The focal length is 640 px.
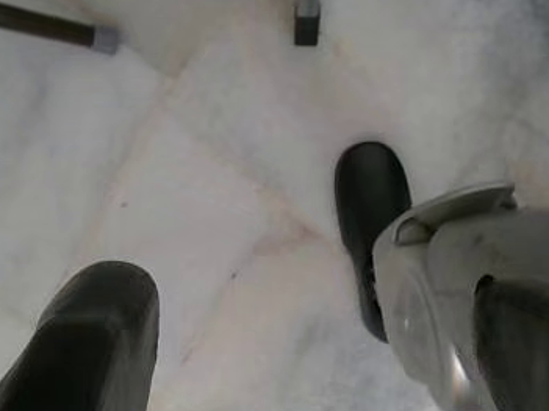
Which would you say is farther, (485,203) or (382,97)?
(382,97)

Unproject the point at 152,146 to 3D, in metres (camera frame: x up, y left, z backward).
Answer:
(0.058, 0.119, -0.627)

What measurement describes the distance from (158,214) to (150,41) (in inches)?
6.63

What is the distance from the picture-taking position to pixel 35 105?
62.7 centimetres

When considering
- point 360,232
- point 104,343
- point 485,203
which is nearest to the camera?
point 104,343

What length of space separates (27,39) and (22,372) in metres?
0.62

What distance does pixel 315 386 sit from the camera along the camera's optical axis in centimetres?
63.9

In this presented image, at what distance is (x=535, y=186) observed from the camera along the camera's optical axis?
62.4 cm

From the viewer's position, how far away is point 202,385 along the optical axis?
2.109 feet

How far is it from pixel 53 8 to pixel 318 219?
0.33m

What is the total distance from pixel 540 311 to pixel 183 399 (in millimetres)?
604

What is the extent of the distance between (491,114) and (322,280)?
0.749ft

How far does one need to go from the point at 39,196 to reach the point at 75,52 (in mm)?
147

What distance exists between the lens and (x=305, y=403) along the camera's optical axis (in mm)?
641

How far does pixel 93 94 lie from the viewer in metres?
0.62

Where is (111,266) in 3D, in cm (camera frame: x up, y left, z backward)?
(-0.9, 2.4, -9.5)

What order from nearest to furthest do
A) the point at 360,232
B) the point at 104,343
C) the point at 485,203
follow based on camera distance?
1. the point at 104,343
2. the point at 485,203
3. the point at 360,232

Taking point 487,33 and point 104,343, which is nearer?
point 104,343

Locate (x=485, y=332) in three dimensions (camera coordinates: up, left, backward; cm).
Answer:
(-2.0, -3.4, -10.2)

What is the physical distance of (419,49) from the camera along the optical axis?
61.5cm

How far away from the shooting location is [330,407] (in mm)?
640

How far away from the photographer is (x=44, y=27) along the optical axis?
55.9cm
